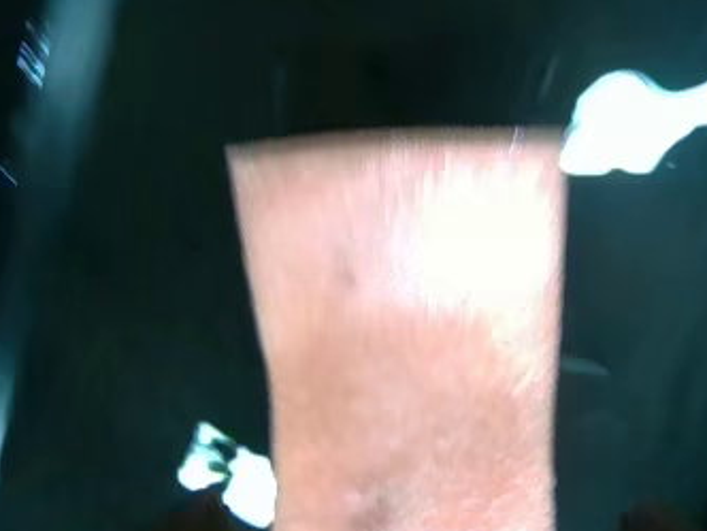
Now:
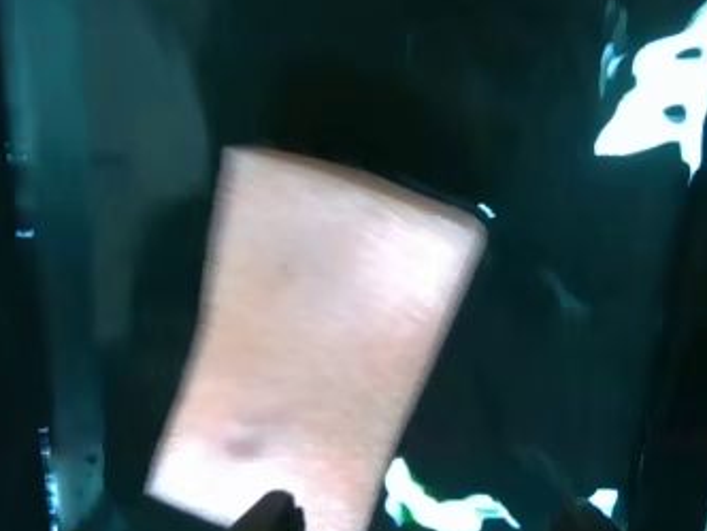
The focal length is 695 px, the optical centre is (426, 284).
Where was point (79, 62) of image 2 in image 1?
out of view
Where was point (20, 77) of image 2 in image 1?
out of view
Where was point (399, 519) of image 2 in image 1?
out of view
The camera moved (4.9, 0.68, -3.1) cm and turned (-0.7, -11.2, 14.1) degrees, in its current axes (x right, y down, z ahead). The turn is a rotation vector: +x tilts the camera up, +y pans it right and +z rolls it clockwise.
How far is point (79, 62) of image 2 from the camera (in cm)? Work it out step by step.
In image 1: out of view, so can't triangulate
Depth by eye ≈ 17.6 cm
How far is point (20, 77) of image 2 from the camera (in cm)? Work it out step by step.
In image 1: out of view, so can't triangulate
Depth by eye ≈ 17.7 cm
